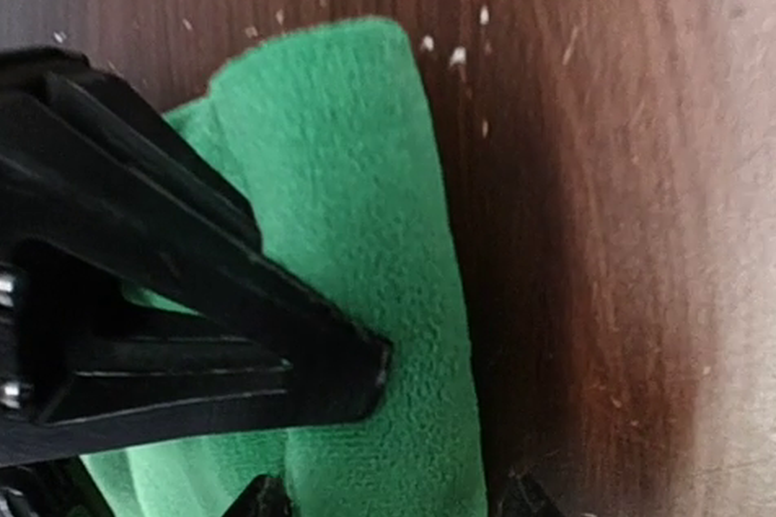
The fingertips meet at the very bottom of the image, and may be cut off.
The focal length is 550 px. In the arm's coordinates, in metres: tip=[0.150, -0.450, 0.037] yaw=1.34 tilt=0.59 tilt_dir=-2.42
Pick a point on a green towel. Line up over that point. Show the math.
Green towel: pixel (341, 188)
Going straight down, the gripper lands at: (391, 504)
Offset right in the image ~ -0.005 m
Offset up in the image ~ 0.059 m
Image right, in the arm's axes = (cos(yaw), sin(yaw)) = (cos(1.34), sin(1.34)) = (0.229, 0.973)
Image up, in the arm's axes = (-sin(yaw), cos(yaw)) = (-0.973, 0.229)
Move = offset right * image right + offset up * image up = -0.005 * (0.229, 0.973) + 0.059 * (-0.973, 0.229) = (-0.059, 0.009) m
New position = tip + move = (0.150, -0.450) + (-0.059, 0.009) = (0.091, -0.441) m
Length of the move = sqrt((-0.059)**2 + 0.009**2) = 0.060 m
Lined up before moving (within 0.02 m)? 0.060 >= 0.02, so no
